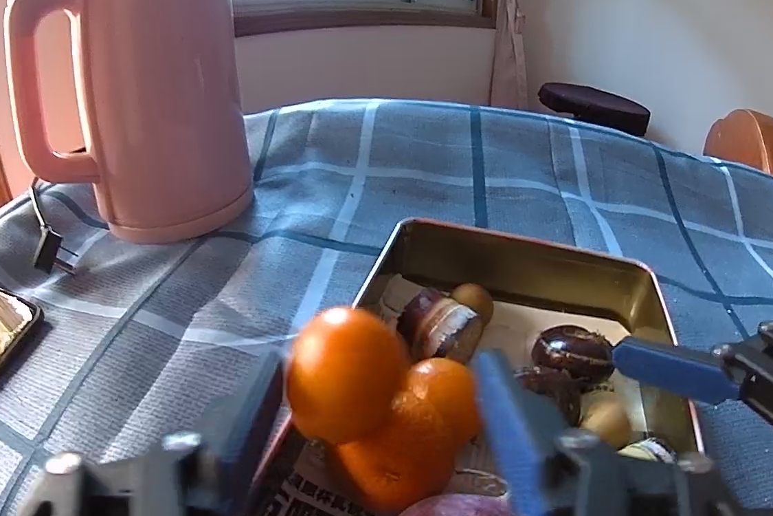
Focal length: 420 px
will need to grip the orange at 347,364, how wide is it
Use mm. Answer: 31
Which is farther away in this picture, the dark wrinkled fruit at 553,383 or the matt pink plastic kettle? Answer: matt pink plastic kettle
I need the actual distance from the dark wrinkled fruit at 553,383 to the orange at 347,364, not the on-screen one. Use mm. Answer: 100
